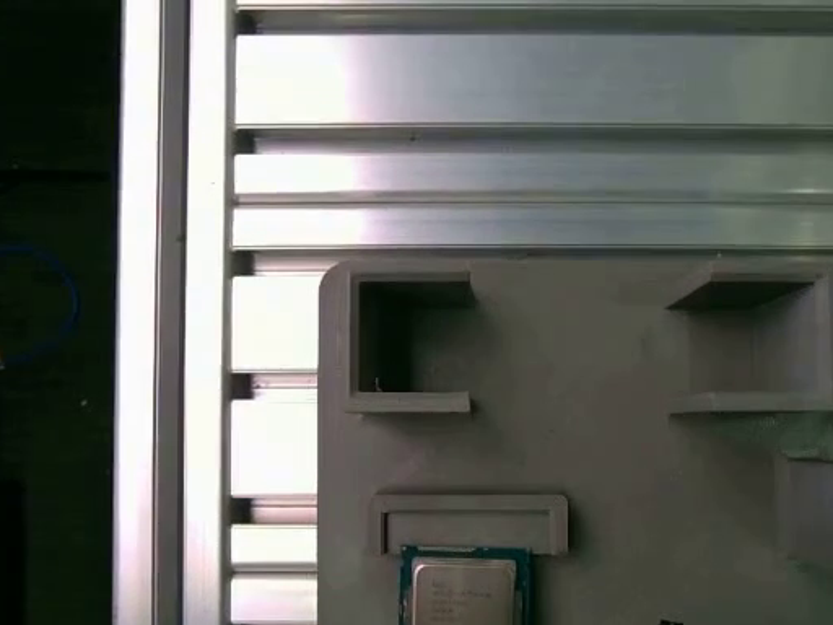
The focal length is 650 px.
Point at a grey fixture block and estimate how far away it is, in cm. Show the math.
Location: (531, 521)
Opposite edges: (371, 524), (566, 524)
Size in pixels = 566 - 371 = 195 px
Physical size ≈ 5.6 cm
Depth = focal length · physical size / size in pixels = 650 · 5.6 / 195 = 18.7 cm
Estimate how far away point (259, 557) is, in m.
0.206
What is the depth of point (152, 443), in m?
0.205
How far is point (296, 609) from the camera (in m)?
0.203
